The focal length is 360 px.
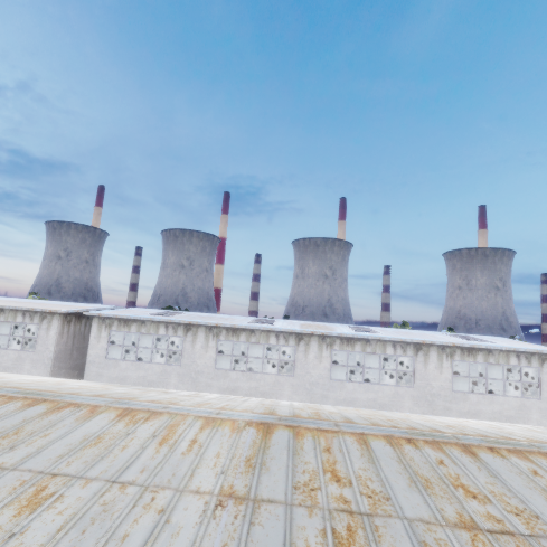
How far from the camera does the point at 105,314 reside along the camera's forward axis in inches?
1007

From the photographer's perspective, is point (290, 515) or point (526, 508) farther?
point (526, 508)

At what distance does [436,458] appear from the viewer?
294 inches

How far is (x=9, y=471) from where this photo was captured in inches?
223

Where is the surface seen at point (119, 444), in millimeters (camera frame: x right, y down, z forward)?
(-3020, 3374, 6885)

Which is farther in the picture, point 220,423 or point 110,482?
point 220,423

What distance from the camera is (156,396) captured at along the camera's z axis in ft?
38.0

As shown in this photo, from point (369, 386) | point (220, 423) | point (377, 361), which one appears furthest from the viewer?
point (377, 361)

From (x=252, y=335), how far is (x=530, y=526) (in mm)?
20512

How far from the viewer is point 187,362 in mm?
25110

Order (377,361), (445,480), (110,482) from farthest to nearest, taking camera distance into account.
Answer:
(377,361) > (445,480) > (110,482)

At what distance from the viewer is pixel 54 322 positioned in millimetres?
26089

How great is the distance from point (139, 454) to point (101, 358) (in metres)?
21.6

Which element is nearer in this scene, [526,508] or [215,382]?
[526,508]

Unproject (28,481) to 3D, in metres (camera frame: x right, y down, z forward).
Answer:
(-3.81, 3.26, 5.44)

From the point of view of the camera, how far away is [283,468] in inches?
256

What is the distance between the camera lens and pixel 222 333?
25.3 meters

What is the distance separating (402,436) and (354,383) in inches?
649

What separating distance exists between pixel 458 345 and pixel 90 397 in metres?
22.5

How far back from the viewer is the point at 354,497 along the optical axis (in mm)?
5773

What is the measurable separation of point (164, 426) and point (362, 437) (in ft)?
14.7

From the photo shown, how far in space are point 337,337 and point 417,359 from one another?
5528 millimetres

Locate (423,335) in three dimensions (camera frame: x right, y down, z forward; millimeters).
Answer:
(11638, 4924, 28124)
